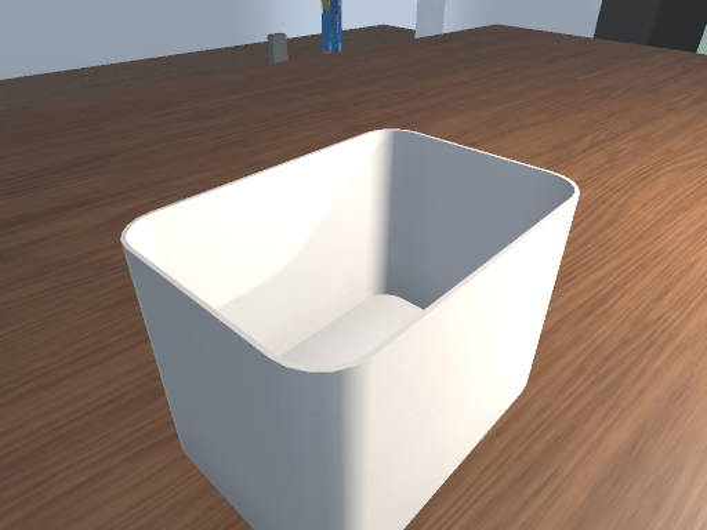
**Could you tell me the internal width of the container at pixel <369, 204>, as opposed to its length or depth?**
5 in

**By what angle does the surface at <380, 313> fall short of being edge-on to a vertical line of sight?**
90 degrees

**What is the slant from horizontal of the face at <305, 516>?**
90 degrees

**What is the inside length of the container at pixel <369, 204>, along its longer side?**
7 in

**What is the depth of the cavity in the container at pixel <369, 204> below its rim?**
5 in

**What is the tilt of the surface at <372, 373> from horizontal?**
90 degrees

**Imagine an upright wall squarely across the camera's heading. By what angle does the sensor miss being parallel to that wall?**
34 degrees

